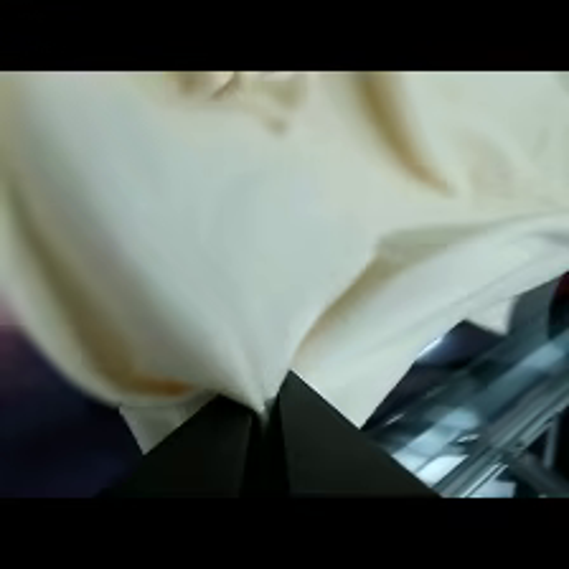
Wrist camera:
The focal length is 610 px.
If I'm looking through this camera, how far away is the spot at (509, 473) (centimeters)? Answer in JSON.
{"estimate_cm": 67.2}
